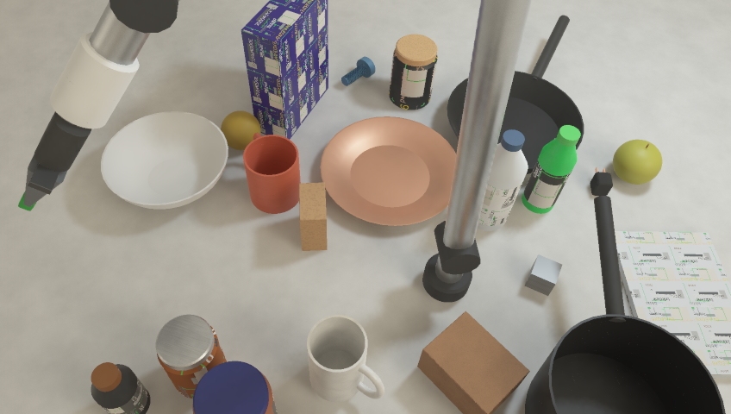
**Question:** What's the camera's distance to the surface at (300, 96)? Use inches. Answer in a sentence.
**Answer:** The surface at (300, 96) is at a depth of 39.4 inches.

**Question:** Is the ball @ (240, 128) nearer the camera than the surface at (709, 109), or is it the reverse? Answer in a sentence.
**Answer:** Of the ball @ (240, 128) and the surface at (709, 109), nearest the camera position is the ball @ (240, 128).

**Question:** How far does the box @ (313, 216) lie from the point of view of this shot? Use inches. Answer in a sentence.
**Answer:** The box @ (313, 216) is at a depth of 32.8 inches.

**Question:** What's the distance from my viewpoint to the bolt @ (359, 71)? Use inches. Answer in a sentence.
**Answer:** From where the picture was taken, the bolt @ (359, 71) is about 43.5 inches away.

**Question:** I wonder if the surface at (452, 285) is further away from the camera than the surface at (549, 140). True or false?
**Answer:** False.

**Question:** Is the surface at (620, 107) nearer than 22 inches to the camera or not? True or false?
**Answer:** False.

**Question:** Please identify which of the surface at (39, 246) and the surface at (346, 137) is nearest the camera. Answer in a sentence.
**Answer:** Checking the surface at (39, 246) against the surface at (346, 137), the one with less depth is the surface at (39, 246).

